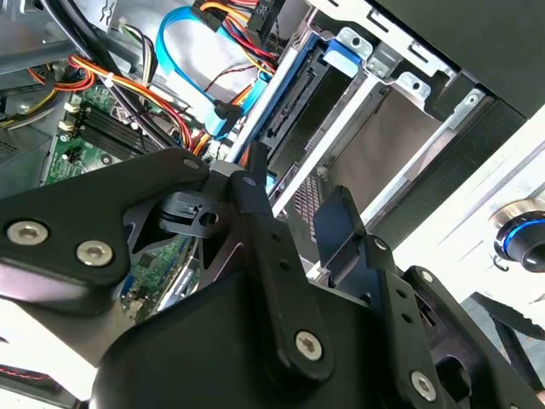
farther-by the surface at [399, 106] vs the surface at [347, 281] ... 14.2 cm
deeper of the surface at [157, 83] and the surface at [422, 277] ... The surface at [157, 83]
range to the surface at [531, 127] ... 32.4 cm
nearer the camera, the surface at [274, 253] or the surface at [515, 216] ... The surface at [274, 253]
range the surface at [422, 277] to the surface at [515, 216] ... 31.9 cm
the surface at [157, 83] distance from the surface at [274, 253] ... 28.8 cm
